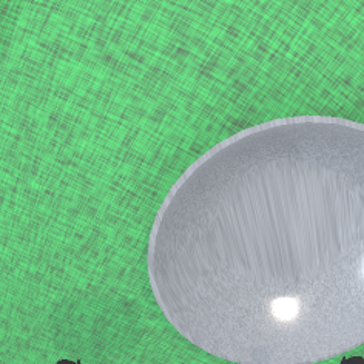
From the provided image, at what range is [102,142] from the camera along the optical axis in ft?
0.71

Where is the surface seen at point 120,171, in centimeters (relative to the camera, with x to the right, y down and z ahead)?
(-3.5, -0.6, 22.5)

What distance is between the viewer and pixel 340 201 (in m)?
0.22

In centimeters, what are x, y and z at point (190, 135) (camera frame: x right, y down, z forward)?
(0.5, -2.6, 21.5)

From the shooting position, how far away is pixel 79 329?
0.911ft

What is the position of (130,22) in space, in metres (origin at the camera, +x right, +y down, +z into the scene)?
(-0.026, -0.083, 0.190)

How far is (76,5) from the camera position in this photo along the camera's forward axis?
18.7 centimetres

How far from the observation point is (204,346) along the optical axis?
0.712 feet

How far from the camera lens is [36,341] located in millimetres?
286

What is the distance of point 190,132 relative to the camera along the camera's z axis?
0.21 m

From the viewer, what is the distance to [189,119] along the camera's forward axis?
0.693ft

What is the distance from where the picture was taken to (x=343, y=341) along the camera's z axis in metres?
0.22
